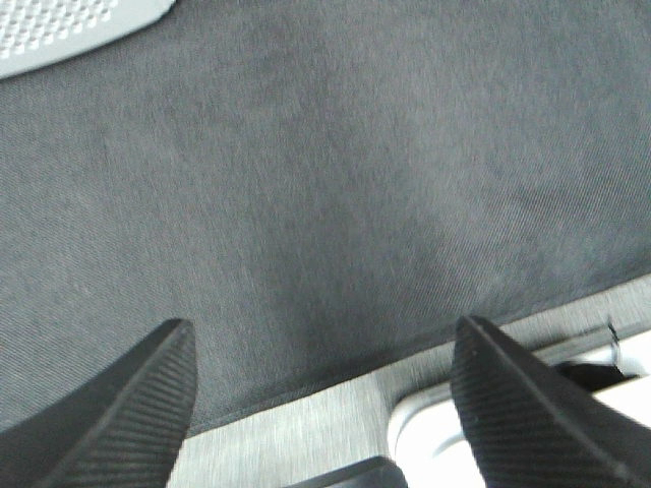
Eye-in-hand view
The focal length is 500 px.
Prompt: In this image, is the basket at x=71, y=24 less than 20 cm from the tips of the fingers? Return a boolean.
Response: False

